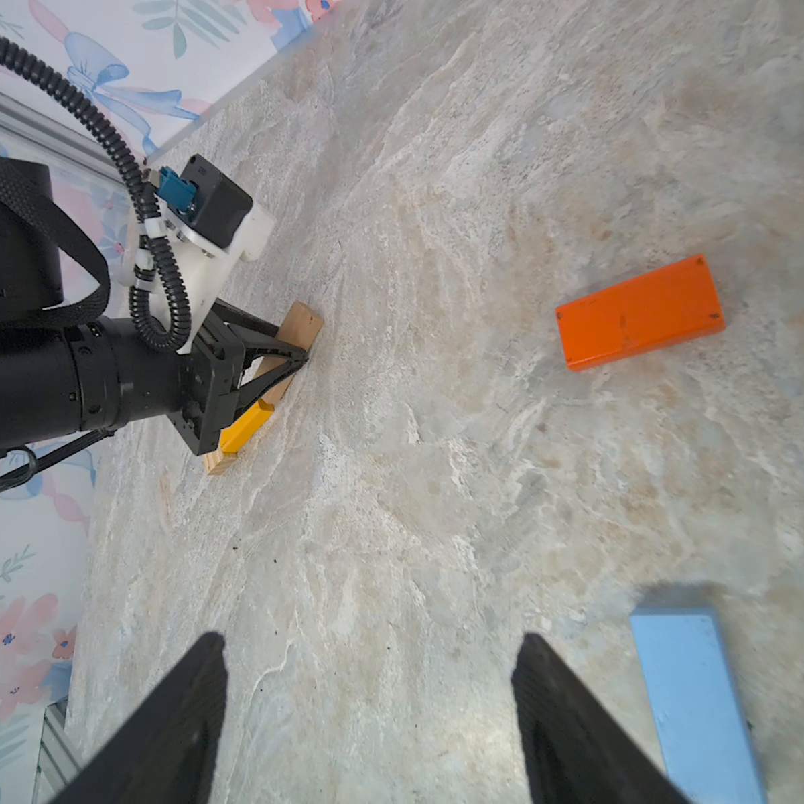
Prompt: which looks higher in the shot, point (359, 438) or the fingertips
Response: Point (359, 438) is higher in the shot.

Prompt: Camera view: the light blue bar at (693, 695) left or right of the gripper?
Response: Should be right.

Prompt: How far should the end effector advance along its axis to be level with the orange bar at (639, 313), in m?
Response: Still 0.131 m.

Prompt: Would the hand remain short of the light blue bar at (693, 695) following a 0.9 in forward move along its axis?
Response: yes

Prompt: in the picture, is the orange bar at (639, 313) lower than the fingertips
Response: No.

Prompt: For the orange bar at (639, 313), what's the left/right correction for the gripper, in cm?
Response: From here, 11.5 cm right.

